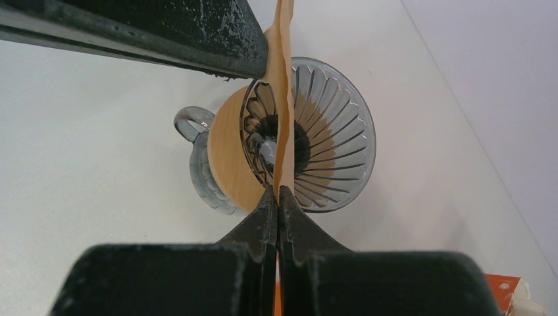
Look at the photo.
Question: What distance is the point at x=17, y=239 from the camera at in centimetres?
Answer: 23.8

Question: What distance is the point at x=151, y=36 from the camera at in centimetres?
Answer: 6.6

Question: What distance is the point at x=4, y=134 from the camera at in centimetres?
Answer: 24.6

Question: What distance is the point at x=34, y=165 from the camera at in centimetres?
Answer: 25.1

Question: What distance is the point at x=14, y=100 from the camera at in centimetres?
Answer: 25.3

